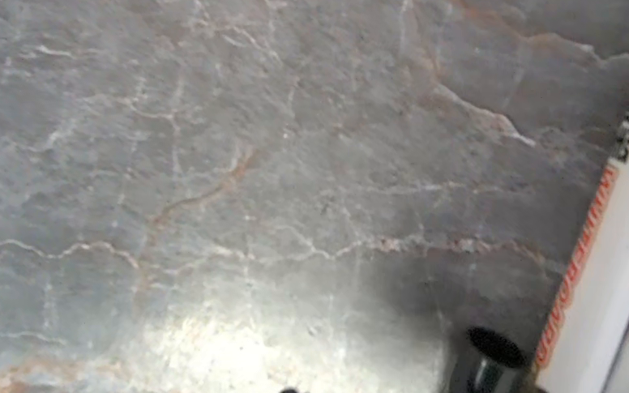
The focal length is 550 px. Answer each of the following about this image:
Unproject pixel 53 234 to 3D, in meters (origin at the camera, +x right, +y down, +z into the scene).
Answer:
(-0.061, 0.007, 0.147)

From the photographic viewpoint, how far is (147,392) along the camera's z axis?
0.147 metres

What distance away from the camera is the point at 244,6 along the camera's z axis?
0.122m

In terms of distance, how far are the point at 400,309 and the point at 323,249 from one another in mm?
21

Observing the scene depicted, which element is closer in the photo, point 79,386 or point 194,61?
point 194,61

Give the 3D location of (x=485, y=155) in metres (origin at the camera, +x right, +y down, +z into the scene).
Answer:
(0.037, -0.008, 0.113)

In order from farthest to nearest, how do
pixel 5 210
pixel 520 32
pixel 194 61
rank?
pixel 5 210, pixel 194 61, pixel 520 32

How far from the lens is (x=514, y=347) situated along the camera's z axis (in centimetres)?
11.9

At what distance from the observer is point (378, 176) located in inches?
4.76

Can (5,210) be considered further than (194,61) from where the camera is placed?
Yes

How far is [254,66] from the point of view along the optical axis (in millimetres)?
124

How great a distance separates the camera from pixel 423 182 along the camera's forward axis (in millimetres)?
118

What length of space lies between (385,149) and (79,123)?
0.073m

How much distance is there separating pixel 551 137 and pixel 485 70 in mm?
19

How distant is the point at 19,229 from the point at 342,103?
85 millimetres

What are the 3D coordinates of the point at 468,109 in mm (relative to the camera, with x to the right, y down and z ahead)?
(33, -18, 112)

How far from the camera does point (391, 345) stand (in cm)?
12.7

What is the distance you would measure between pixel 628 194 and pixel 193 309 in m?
0.100

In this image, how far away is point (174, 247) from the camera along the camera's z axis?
0.453 feet

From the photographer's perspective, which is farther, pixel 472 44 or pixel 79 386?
pixel 79 386

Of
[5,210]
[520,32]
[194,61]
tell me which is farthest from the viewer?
[5,210]

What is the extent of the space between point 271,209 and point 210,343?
3.4cm

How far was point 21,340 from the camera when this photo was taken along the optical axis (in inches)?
6.09
